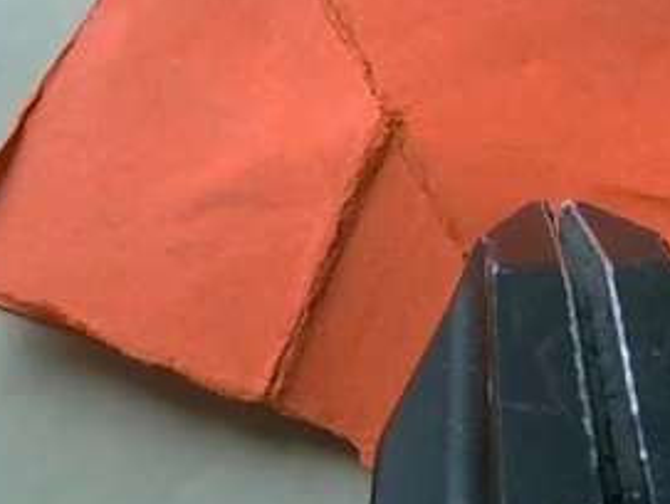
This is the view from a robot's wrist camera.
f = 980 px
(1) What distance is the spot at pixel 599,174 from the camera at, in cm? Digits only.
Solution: 10.5
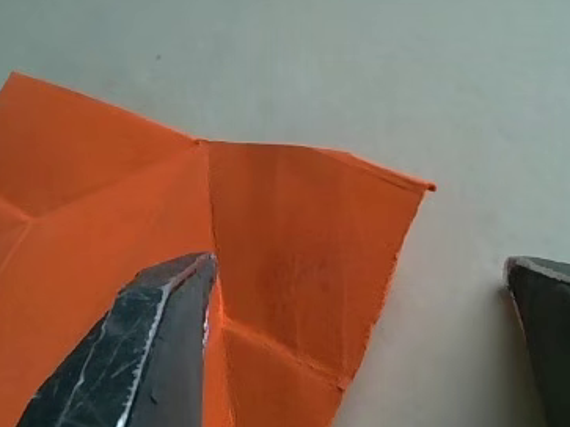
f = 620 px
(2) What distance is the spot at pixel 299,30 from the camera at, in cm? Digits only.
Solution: 15.7
